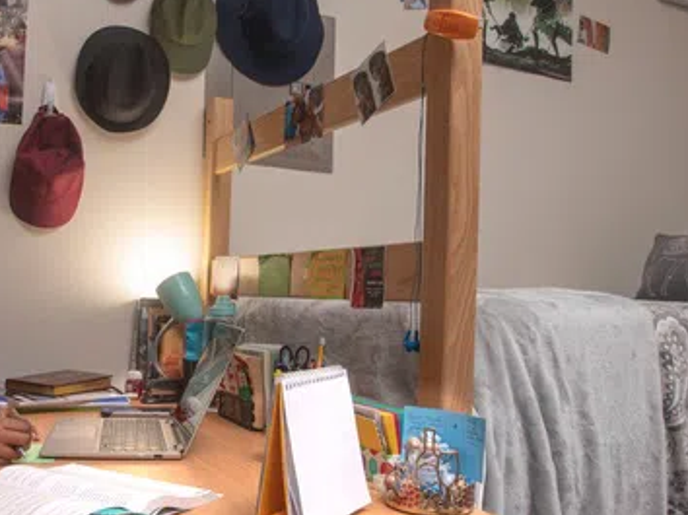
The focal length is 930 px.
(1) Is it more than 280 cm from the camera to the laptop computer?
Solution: no
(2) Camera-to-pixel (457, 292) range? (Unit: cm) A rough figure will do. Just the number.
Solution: 108
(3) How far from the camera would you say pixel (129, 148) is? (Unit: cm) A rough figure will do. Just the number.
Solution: 198
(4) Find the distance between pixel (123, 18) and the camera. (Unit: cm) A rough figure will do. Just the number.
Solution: 198
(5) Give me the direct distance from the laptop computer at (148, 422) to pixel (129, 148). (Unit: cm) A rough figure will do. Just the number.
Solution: 78
